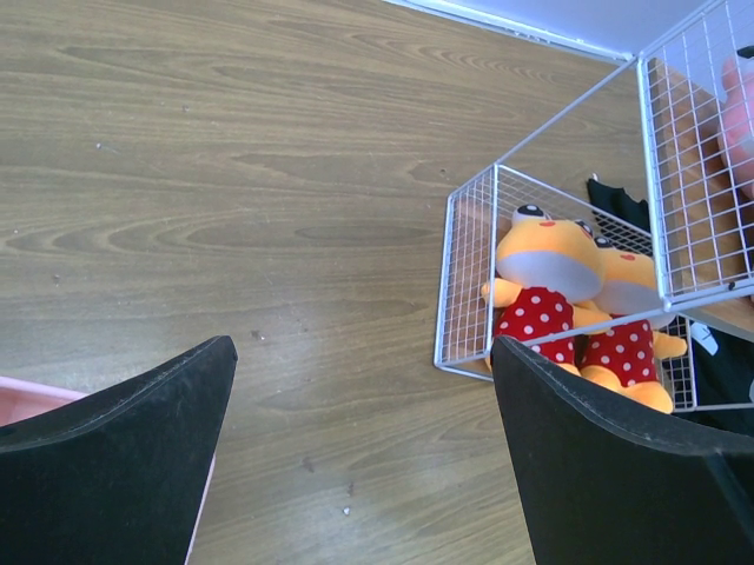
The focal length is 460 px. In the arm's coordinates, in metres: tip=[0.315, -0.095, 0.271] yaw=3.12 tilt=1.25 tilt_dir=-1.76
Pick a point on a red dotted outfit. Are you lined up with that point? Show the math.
Red dotted outfit: at (540, 312)
Where the gripper would land if lowered straight down: (227, 407)
Gap right in the picture ≈ 0.272 m
Gap up in the picture ≈ 0.094 m
Picture right, in the arm's axes = (cos(yaw), sin(yaw)) = (cos(3.12), sin(3.12)) = (-1.000, 0.022)
Picture up, in the arm's axes = (-sin(yaw), cos(yaw)) = (-0.022, -1.000)
Move = gap right · picture right + gap up · picture up = 0.272 · (-1.000, 0.022) + 0.094 · (-0.022, -1.000) = (-0.274, -0.088) m
Target = tip + move = (0.315, -0.095) + (-0.274, -0.088) = (0.041, -0.183) m
Distance to move = √((-0.274)² + (-0.088)²) = 0.288 m
Lined up (within 0.02 m)? 0.288 ≥ 0.02, so no
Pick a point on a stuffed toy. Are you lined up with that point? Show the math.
Stuffed toy: at (548, 261)
Where the gripper would land if lowered straight down: (227, 407)
Gap right in the picture ≈ 0.277 m
Gap up in the picture ≈ 0.143 m
Picture right, in the arm's axes = (cos(yaw), sin(yaw)) = (cos(3.12), sin(3.12)) = (-1.000, 0.022)
Picture up, in the arm's axes = (-sin(yaw), cos(yaw)) = (-0.022, -1.000)
Move = gap right · picture right + gap up · picture up = 0.277 · (-1.000, 0.022) + 0.143 · (-0.022, -1.000) = (-0.280, -0.137) m
Target = tip + move = (0.315, -0.095) + (-0.280, -0.137) = (0.035, -0.232) m
Distance to move = √((-0.280)² + (-0.137)²) = 0.312 m
Lined up (within 0.02 m)? 0.312 ≥ 0.02, so no
